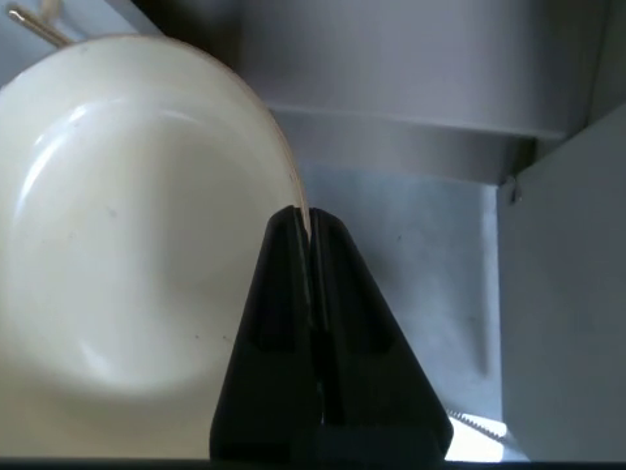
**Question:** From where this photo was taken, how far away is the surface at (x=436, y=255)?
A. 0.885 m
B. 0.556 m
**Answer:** A

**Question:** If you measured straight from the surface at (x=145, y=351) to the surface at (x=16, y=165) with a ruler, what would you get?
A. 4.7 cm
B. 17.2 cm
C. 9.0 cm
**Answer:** C

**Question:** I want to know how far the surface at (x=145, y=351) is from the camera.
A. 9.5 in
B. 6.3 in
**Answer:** B

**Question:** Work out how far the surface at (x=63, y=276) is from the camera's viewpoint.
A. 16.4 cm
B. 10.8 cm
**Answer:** A

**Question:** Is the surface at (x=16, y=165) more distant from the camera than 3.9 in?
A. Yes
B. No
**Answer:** A

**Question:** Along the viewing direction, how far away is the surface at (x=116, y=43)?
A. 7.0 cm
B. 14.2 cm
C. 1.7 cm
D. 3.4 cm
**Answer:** B

